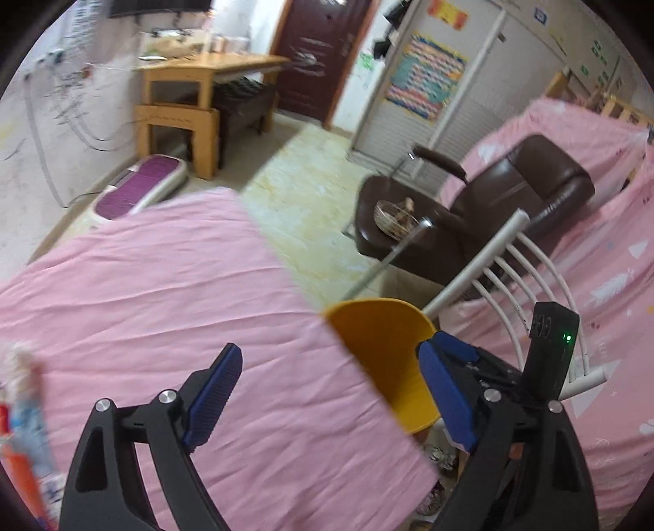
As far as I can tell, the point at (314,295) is 1.14 m from the camera.
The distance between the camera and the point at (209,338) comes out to 0.17 m.
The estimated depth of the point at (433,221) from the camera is 0.64 m.
